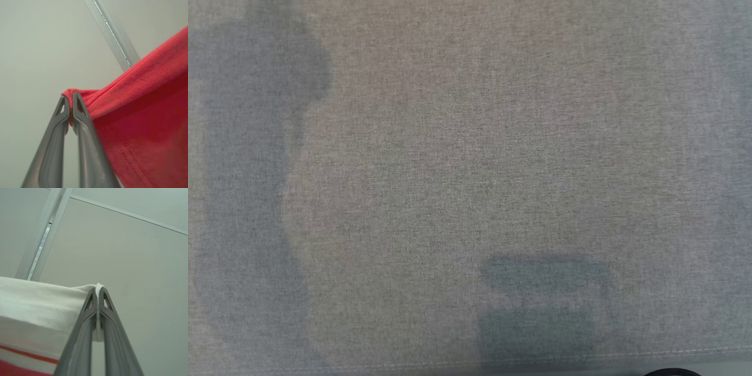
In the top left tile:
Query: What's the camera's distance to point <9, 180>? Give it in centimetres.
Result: Approximately 42.7 centimetres
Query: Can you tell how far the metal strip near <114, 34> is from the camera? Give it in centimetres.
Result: Approximately 48.7 centimetres
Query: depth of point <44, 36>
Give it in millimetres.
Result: Approximately 448 millimetres
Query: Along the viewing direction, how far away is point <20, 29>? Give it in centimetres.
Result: Approximately 43.1 centimetres
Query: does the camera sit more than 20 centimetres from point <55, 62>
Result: Yep
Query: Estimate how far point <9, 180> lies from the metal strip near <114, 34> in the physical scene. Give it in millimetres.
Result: Approximately 675 millimetres
